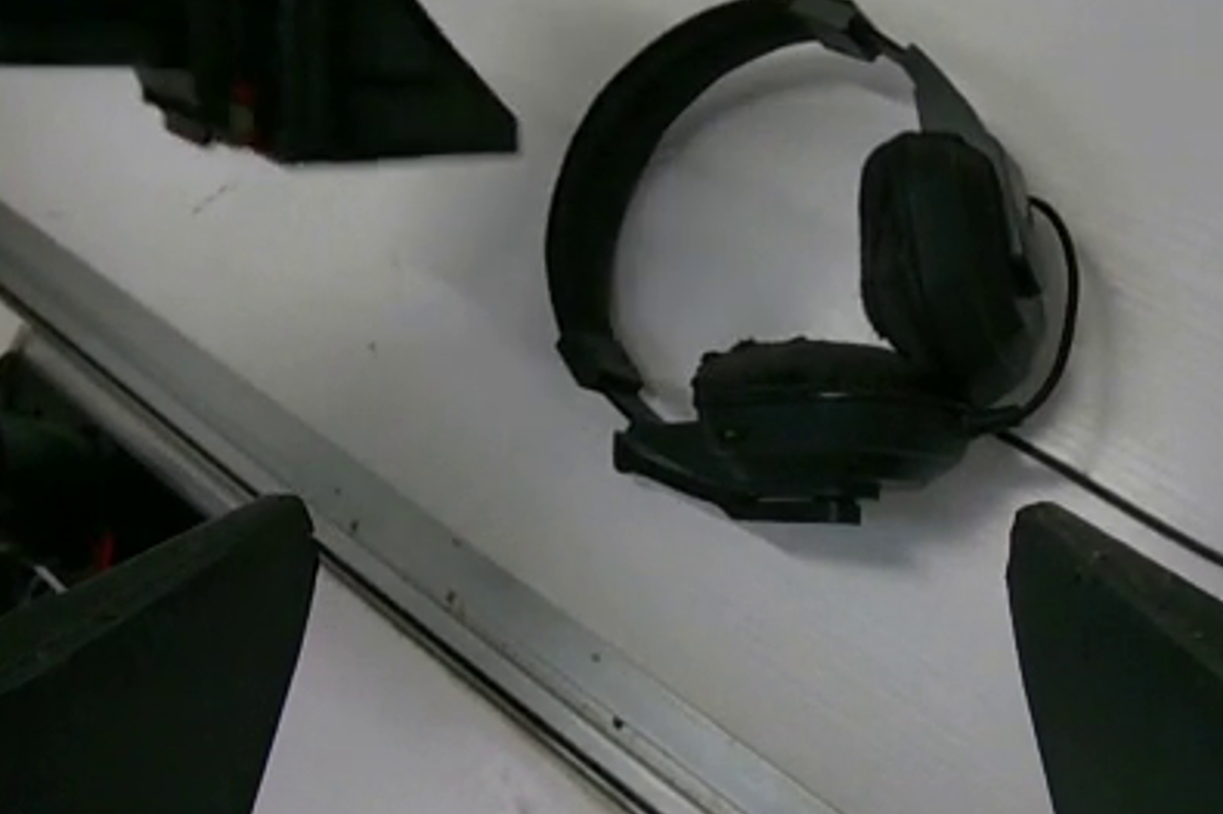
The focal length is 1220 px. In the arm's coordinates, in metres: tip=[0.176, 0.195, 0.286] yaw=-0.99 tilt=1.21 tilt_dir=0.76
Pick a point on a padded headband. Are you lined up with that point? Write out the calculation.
Padded headband: at (732, 35)
Going straight down, the gripper lands at: (1066, 656)
Offset right in the image ≈ -0.095 m
Offset up in the image ≈ 0.224 m
Image right, in the arm's axes = (cos(yaw), sin(yaw)) = (cos(-0.99), sin(-0.99)) = (0.549, -0.836)
Image up, in the arm's axes = (-sin(yaw), cos(yaw)) = (0.836, 0.549)
Move = offset right × image right + offset up × image up = -0.095 × (0.549, -0.836) + 0.224 × (0.836, 0.549) = (0.135, 0.202) m
Target = tip + move = (0.176, 0.195) + (0.135, 0.202) = (0.311, 0.397) m
Distance to move = √(0.135² + 0.202²) = 0.243 m
Lined up (within 0.02 m)? 0.243 ≥ 0.02, so no
